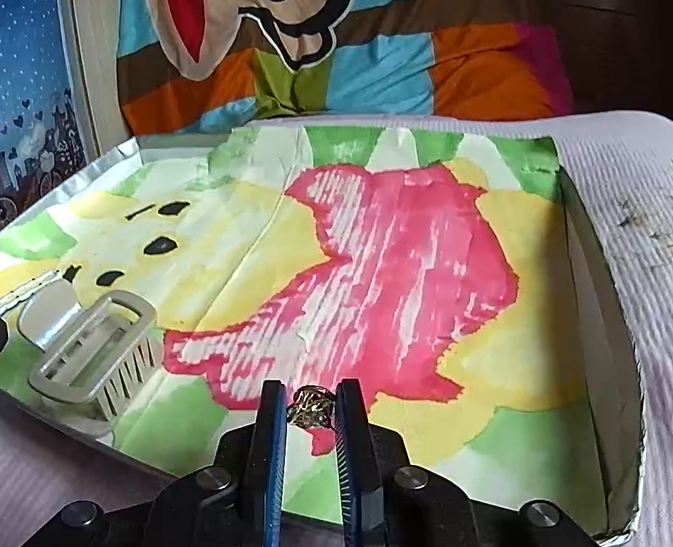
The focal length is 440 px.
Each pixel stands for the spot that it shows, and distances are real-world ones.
point column 13, row 190 → point column 484, row 496 length:
1072 millimeters
depth at point column 484, row 496:
132 millimeters
deeper of point column 315, row 303 and point column 237, row 496:
point column 315, row 303
point column 448, row 9 depth value:
1057 millimeters
distance from point column 237, row 496 to point column 315, row 303:
148 millimeters
